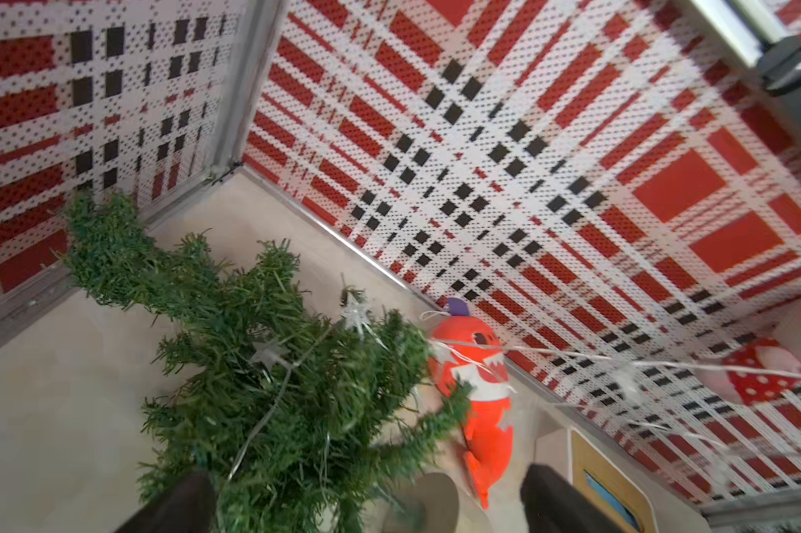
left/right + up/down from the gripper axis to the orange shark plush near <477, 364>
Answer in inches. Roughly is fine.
right: 6 inches / down: 7 inches
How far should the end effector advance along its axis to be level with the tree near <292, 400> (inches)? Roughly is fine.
approximately 4 inches
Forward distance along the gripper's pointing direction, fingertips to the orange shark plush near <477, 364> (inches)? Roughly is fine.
approximately 11 inches
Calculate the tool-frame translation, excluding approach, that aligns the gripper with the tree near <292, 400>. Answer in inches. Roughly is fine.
left: 2 inches / down: 3 inches
